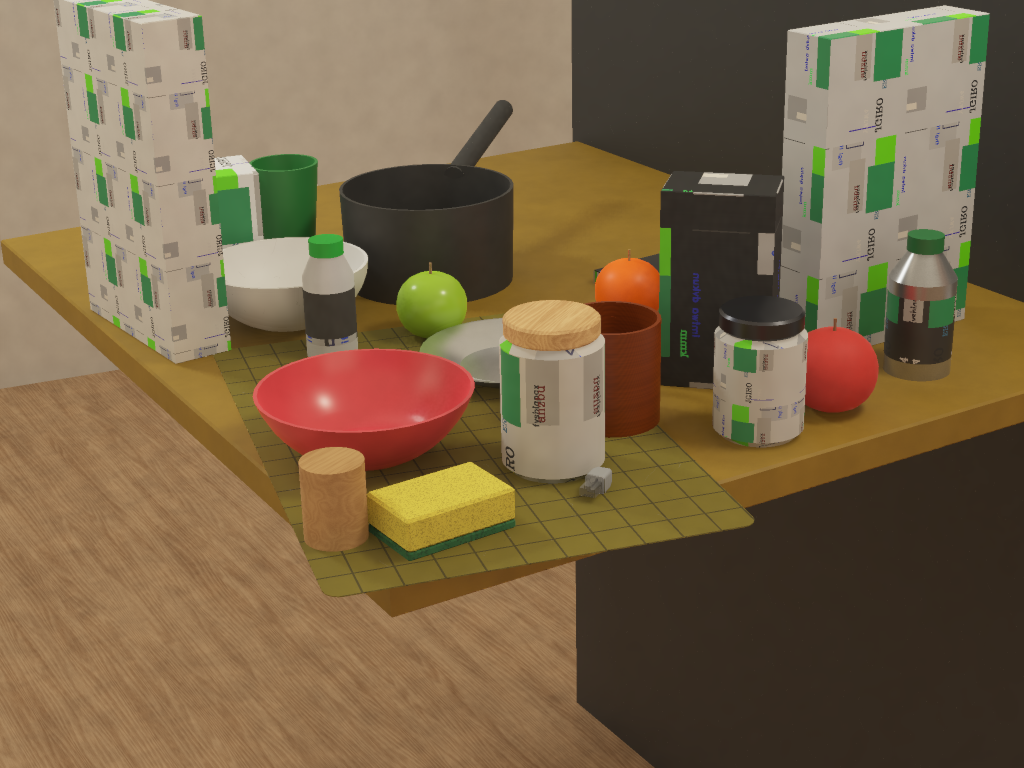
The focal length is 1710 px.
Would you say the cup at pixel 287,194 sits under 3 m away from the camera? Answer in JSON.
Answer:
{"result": true}
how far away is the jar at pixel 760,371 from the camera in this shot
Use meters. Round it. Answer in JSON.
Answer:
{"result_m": 1.3}
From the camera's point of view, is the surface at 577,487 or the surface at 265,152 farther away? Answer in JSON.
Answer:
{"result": "surface at 265,152"}
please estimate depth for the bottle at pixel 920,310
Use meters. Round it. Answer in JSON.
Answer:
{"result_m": 1.4}
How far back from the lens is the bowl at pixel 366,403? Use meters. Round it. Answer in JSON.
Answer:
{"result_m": 1.4}
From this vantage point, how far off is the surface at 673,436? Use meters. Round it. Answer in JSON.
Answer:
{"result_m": 1.3}
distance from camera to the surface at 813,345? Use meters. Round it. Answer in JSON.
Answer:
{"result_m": 1.3}
